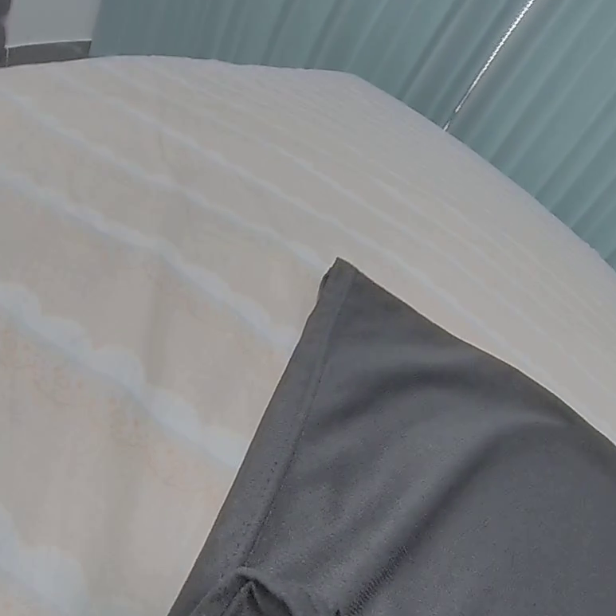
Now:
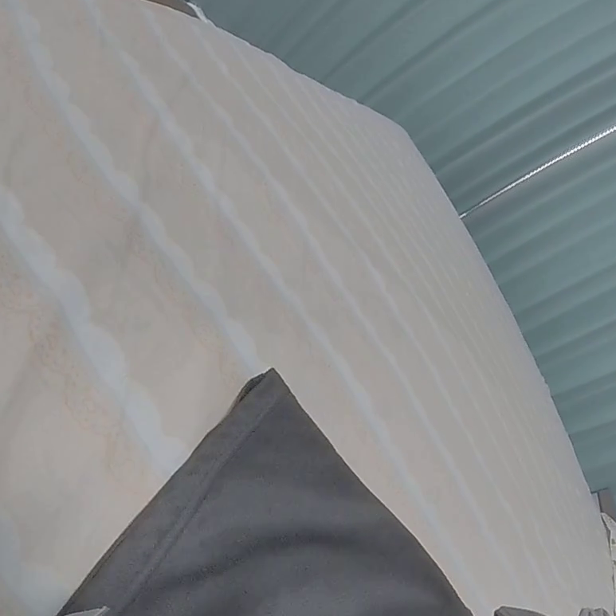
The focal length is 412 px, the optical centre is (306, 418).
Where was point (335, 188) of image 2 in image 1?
[321, 135]
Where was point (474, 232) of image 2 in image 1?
[462, 134]
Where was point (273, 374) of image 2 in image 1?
[340, 261]
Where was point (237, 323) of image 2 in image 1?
[295, 243]
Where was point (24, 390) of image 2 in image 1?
[160, 315]
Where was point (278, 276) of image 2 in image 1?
[309, 206]
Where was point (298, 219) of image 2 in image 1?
[304, 165]
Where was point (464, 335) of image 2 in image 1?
[491, 218]
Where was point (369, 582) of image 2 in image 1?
[490, 408]
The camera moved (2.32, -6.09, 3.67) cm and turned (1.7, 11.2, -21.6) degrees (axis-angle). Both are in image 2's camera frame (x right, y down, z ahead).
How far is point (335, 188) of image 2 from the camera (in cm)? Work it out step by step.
Same point in image 1: (321, 135)
Lens distortion: too large to triangulate
Depth ~ 42.9 cm
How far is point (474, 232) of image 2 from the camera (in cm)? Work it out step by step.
Same point in image 1: (462, 134)
Lens distortion: too large to triangulate
Depth ~ 138.8 cm
